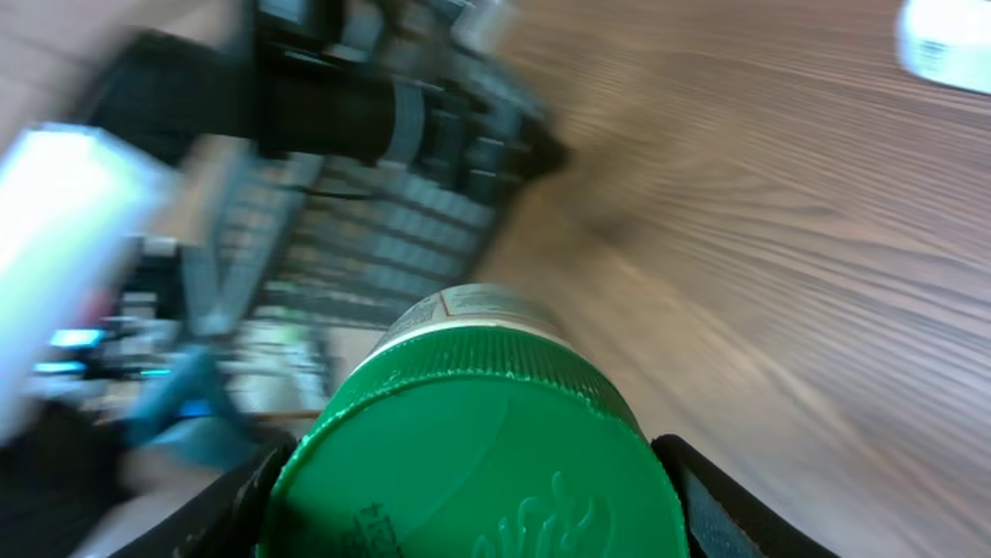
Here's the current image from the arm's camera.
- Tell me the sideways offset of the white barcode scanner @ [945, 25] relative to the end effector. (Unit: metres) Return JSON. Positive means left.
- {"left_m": -0.279}
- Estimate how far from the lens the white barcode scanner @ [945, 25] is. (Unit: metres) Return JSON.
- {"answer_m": 0.308}
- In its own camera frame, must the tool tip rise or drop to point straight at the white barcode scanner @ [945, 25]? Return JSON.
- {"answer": "up"}
